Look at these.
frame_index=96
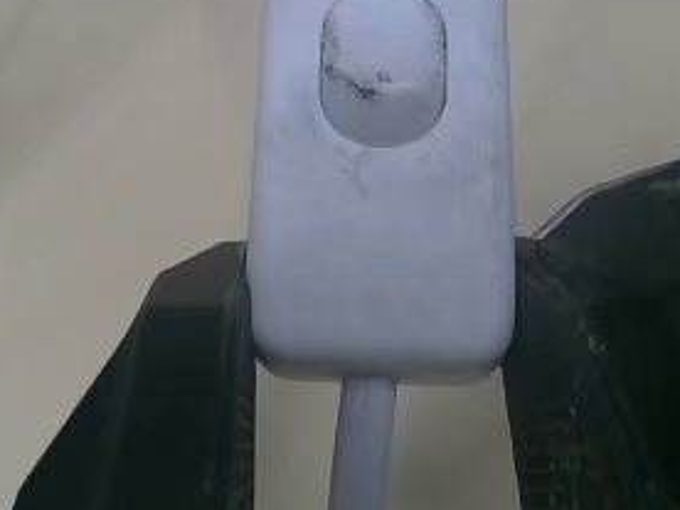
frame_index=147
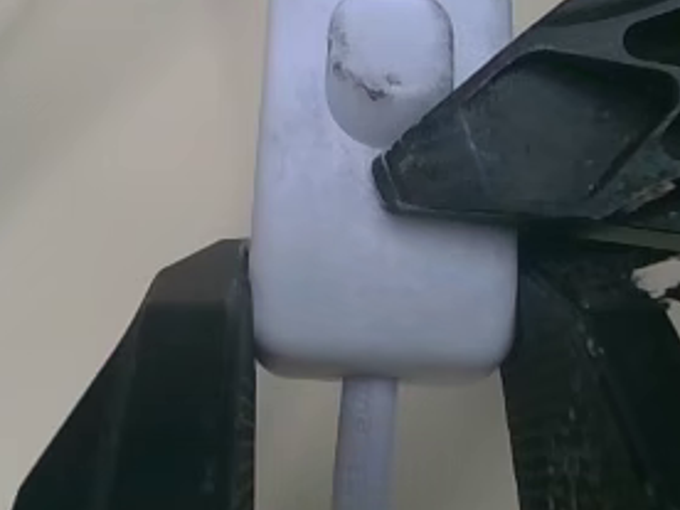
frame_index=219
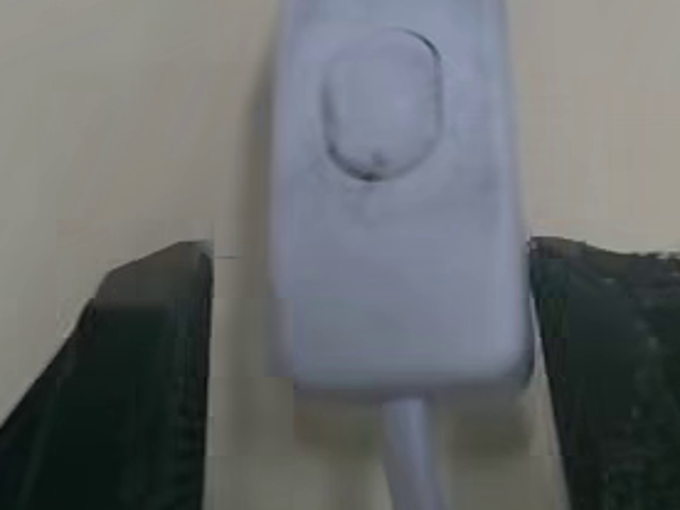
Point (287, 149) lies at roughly 0.101 m from the camera.
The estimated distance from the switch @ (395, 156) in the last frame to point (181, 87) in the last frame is 0.048 m.
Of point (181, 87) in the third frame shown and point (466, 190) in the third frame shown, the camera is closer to point (466, 190) in the third frame shown.
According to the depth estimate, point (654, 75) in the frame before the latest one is 0.082 m from the camera.
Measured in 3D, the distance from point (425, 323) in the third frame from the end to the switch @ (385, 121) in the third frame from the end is 0.018 m.
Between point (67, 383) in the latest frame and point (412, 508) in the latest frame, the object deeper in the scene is point (412, 508) in the latest frame.
